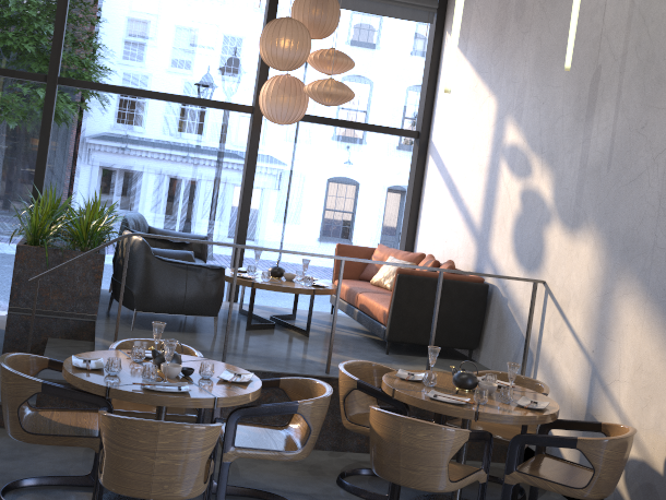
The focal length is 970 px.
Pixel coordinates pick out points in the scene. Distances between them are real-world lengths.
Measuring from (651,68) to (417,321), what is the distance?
2.96 meters

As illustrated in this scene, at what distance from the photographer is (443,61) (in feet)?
33.3

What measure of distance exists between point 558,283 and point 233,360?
2.46 meters

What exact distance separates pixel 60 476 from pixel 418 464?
6.76 feet

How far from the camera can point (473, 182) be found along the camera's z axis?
29.6 ft

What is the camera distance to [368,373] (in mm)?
6623

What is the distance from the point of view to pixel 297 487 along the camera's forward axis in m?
6.17

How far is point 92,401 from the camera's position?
16.6 ft

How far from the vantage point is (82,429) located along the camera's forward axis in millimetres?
5255

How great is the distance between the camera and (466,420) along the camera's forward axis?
6.05 m

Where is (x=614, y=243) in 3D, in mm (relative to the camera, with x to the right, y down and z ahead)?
(1878, -42, 6492)

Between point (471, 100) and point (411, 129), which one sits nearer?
point (471, 100)

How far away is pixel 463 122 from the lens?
30.9ft

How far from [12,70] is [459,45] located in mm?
4449

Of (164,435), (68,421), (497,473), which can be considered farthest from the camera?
(497,473)

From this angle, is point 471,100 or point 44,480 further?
point 471,100

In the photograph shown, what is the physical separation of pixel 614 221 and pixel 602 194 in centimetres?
27

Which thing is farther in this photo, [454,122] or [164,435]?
[454,122]

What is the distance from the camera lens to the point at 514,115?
8259 millimetres

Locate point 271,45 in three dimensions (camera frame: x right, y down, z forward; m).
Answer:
(-0.54, -1.79, 8.36)

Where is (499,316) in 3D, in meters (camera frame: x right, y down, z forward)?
(1.39, 0.55, 8.14)

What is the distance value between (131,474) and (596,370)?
340cm

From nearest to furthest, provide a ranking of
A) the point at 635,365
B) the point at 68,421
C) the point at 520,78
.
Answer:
the point at 68,421, the point at 635,365, the point at 520,78
